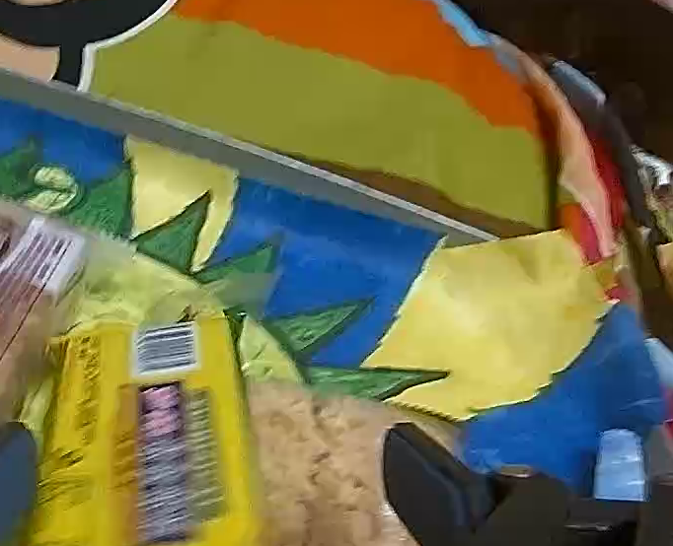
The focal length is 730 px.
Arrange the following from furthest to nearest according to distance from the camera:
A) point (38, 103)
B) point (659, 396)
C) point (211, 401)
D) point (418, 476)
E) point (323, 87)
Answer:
point (323, 87)
point (38, 103)
point (659, 396)
point (211, 401)
point (418, 476)

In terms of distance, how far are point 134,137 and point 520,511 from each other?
27.3 cm

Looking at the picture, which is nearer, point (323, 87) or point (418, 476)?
point (418, 476)

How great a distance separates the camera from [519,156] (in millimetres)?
439

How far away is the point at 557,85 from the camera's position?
0.528 m

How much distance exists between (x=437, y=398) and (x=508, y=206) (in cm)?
17.2

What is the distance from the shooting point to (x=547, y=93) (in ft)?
1.611

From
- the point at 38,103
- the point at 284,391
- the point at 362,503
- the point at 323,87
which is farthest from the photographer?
the point at 323,87

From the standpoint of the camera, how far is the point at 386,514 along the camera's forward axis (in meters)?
0.187

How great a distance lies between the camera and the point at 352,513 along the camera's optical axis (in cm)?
18.2

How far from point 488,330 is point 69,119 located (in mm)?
208

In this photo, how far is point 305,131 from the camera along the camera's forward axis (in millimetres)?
383

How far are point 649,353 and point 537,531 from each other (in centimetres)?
21.5

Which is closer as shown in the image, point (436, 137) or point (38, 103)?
point (38, 103)

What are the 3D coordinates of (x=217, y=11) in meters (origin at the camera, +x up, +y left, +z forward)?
(0.151, 0.065, 0.401)

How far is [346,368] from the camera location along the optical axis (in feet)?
0.891

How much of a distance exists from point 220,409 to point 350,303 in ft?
0.490

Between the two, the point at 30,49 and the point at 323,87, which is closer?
the point at 30,49

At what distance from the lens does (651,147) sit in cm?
67.9

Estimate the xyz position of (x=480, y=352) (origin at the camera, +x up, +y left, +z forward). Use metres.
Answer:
(-0.033, -0.061, 0.307)

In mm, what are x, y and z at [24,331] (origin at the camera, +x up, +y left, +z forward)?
(-16, 81, 180)

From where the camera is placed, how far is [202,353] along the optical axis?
7.17 inches

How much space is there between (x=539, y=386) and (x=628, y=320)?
47 mm
